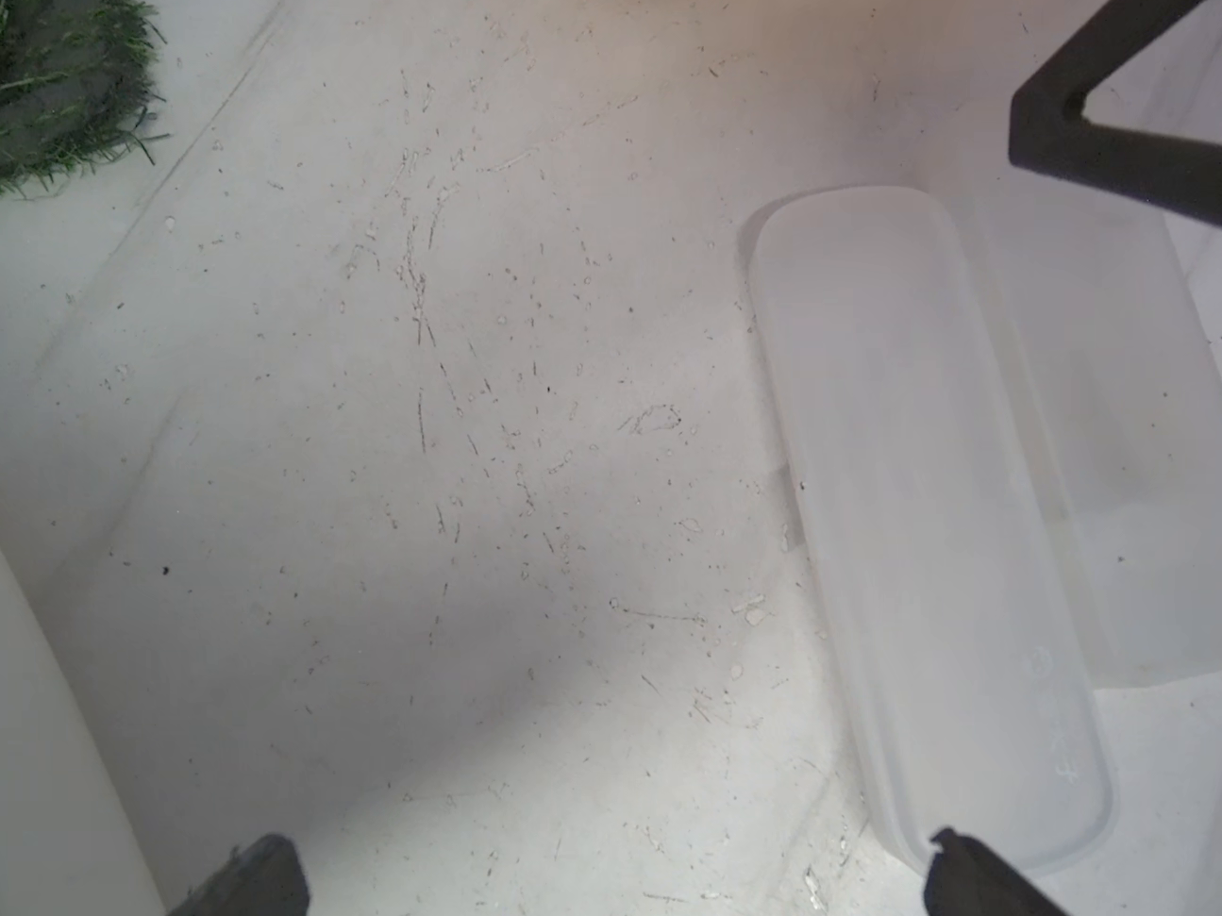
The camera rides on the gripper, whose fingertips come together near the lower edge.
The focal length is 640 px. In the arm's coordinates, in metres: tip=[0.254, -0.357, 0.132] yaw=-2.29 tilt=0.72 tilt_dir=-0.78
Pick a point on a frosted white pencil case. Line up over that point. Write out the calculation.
Frosted white pencil case: at (927, 533)
Where the gripper would land: (608, 775)
Error right in the image: about 0.111 m
Error up in the image: about 0.075 m
Image right, in the arm's axes = (cos(yaw), sin(yaw)) = (cos(-2.29), sin(-2.29)) = (-0.659, -0.752)
Image up, in the arm's axes = (-sin(yaw), cos(yaw)) = (0.752, -0.659)
Move = error right * image right + error up * image up = 0.111 * (-0.659, -0.752) + 0.075 * (0.752, -0.659) = (-0.017, -0.133) m
New position = tip + move = (0.254, -0.357) + (-0.017, -0.133) = (0.237, -0.490) m
Length of the move = sqrt((-0.017)^2 + (-0.133)^2) = 0.134 m
Already lined up (within 0.02 m)? 0.134 >= 0.02, so no
